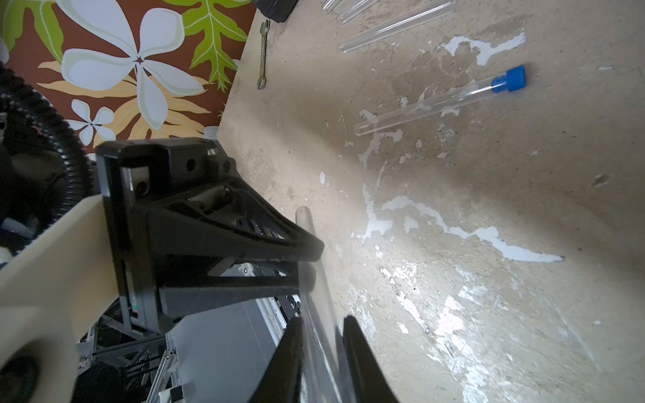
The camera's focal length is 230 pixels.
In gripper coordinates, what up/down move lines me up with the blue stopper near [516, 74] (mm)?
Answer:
up by 91 millimeters
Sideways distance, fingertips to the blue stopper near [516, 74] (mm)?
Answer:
right by 147 millimeters
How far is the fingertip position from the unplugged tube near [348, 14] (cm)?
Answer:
about 38.1 centimeters
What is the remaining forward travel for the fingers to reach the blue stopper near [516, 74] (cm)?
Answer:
about 13.3 centimeters
